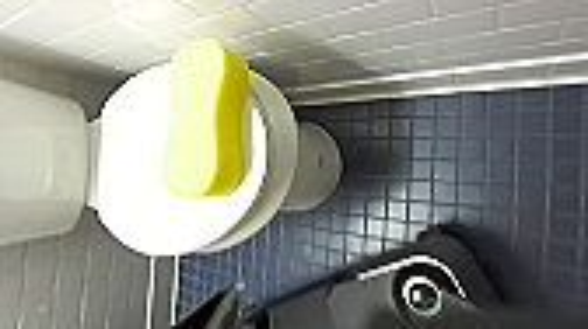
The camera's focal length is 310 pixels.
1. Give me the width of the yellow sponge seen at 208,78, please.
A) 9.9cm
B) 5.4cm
A
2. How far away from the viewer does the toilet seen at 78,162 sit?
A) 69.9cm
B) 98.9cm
A
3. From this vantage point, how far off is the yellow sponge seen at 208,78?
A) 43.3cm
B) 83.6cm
A
